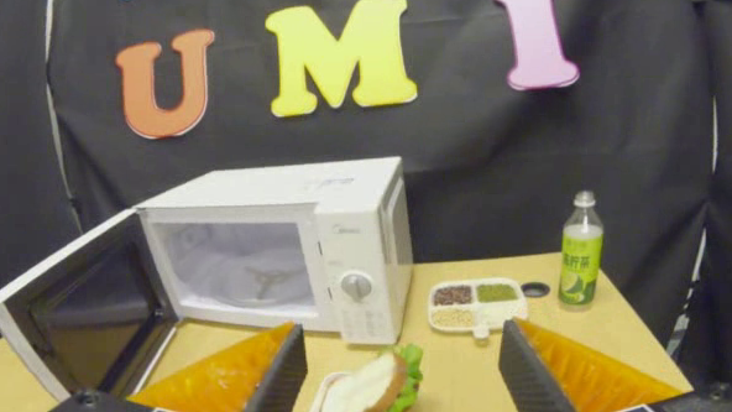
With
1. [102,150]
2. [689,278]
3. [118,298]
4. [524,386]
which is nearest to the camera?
[524,386]

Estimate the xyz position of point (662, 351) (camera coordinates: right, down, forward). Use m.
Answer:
(0.399, 0.243, 0.392)

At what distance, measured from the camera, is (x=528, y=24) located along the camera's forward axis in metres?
0.706

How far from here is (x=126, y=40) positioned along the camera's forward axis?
2.696 ft

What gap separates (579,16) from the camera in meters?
0.658

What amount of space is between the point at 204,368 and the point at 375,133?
785 millimetres

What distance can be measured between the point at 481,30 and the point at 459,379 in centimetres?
74.8

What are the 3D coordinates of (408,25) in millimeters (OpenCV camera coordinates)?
(91, -446, 779)

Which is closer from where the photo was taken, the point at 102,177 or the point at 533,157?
the point at 533,157

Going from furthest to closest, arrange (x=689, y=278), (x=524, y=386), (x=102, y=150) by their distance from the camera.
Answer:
(x=102, y=150) > (x=689, y=278) > (x=524, y=386)

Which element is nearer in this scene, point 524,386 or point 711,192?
point 524,386

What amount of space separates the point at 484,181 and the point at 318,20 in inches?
22.07

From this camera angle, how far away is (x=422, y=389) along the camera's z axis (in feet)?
1.480

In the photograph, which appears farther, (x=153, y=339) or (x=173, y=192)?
(x=173, y=192)

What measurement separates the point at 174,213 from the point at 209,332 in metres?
0.243

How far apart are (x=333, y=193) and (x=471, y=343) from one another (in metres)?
0.324

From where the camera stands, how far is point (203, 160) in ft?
3.071

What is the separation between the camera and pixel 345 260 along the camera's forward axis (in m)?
0.514

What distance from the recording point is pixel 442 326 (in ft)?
1.884

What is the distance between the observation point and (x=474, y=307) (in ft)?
2.018

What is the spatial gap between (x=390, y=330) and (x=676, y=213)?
72.9cm

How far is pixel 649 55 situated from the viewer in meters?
0.634

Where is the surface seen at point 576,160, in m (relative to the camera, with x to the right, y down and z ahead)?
(0.455, -0.104, 0.763)
